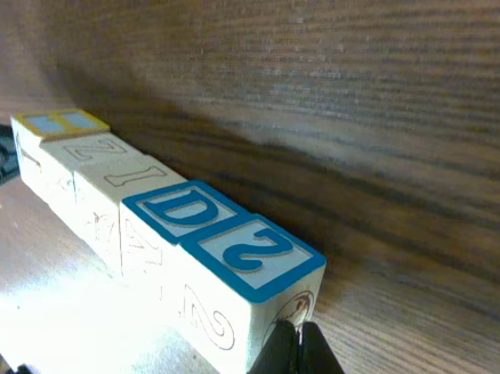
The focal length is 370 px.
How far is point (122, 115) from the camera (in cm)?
16.4
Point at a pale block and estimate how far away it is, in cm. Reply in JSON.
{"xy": [113, 180], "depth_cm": 12.9}
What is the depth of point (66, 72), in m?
0.188
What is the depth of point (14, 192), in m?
0.297
